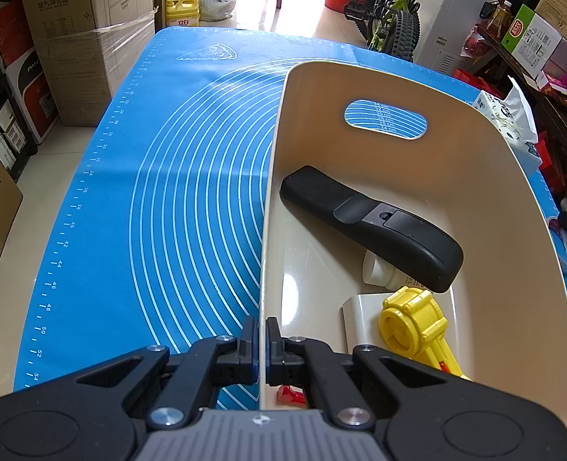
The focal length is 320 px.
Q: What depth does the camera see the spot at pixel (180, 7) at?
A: 107.9 cm
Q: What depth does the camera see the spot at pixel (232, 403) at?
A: 19.3 cm
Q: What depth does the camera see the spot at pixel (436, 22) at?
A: 111.5 cm
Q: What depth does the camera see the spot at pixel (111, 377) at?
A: 6.6 cm
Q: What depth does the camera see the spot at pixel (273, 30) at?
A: 145.2 cm
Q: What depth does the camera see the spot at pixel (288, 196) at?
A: 28.1 cm
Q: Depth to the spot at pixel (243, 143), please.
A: 32.3 cm
